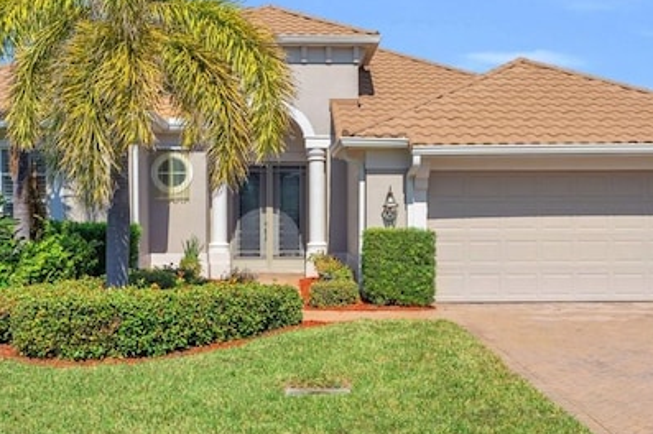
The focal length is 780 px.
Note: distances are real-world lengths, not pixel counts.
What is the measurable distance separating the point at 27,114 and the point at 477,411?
6.76 metres

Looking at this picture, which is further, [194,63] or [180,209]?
[180,209]

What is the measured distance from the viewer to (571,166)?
13.9 m

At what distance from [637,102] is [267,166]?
8272mm

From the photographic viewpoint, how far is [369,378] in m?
7.85

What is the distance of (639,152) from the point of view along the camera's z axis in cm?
1337

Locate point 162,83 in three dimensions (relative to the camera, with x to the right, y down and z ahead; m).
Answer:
(-2.12, -1.73, 10.11)

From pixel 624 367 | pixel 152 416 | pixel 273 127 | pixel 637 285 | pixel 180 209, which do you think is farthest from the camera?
pixel 180 209

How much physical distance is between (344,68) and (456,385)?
441 inches

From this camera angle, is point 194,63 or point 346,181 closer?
point 194,63

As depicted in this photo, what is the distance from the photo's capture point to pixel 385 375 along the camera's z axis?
7976 mm

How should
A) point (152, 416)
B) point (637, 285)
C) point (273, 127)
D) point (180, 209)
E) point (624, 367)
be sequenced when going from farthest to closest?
point (180, 209) > point (637, 285) > point (273, 127) > point (624, 367) > point (152, 416)

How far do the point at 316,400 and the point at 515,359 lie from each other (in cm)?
309

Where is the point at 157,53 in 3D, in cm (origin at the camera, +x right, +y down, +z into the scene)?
(-217, -210, 1006)

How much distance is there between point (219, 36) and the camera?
10282mm

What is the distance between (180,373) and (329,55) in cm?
1079

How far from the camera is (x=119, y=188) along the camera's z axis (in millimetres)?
10916

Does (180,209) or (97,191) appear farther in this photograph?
(180,209)

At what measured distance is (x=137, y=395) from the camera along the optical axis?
7371 mm

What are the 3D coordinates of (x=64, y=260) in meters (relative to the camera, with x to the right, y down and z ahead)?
(-4.10, 0.68, 12.25)

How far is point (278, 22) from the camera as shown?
1780 cm

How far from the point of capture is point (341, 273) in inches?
550

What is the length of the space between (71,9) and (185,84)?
1.87 meters
